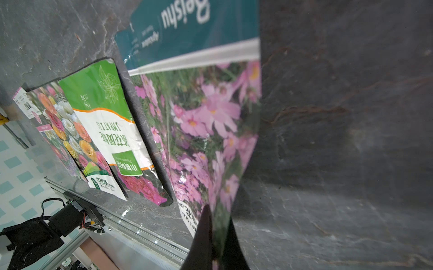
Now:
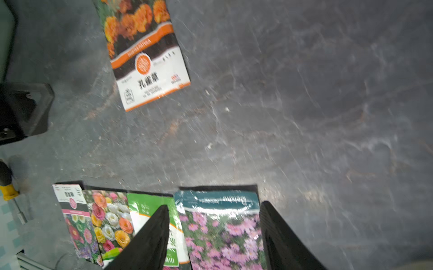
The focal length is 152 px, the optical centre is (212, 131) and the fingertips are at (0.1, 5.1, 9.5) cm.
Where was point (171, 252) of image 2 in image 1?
[130, 157]
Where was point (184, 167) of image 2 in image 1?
out of view
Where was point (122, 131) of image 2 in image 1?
out of view
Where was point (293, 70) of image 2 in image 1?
out of view
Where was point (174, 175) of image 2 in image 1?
[89, 13]
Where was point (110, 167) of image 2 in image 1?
[30, 45]
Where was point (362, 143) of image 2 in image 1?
out of view
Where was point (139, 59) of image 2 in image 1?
out of view
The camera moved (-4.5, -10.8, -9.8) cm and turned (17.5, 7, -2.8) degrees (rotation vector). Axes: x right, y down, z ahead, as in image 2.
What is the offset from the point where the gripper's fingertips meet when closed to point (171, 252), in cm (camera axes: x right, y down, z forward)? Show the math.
In image 1: (130, 157)
Lens distortion: small
Corrected for the turn = (130, 157) rotated by (-17.5, -7, 2.8) degrees = (90, 208)
Shift in x = 90 - 171 = -81 px
Pixels from centre = 90 - 212 = -122 px
Depth = (focal length · move right - pixels from centre · move ahead) / shift = (152 · (-4.5) - (-122) · (-9.8)) / (-81) = (-684 - 1195.6) / (-81) = -1879.6 / (-81) = 23.2 cm
Right of the camera ≈ -6.4 cm
Down from the camera ≈ 17.4 cm
From the fingertips = (right, down, depth) - fingertips = (-6.4, 17.4, 23.2) - (0.1, 5.1, 9.5) = (-6.5, 12.3, 13.7) cm
Between the fingers? no
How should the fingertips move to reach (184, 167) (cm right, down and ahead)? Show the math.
In image 1: out of view, so can't triangulate
Depth ≈ 20.6 cm
Right of the camera ≈ -3.8 cm
Down from the camera ≈ 4.6 cm
From the fingertips = (right, down, depth) - fingertips = (-3.8, 4.6, 20.6) - (0.1, 5.1, 9.5) = (-3.9, -0.5, 11.1) cm
Between the fingers? no
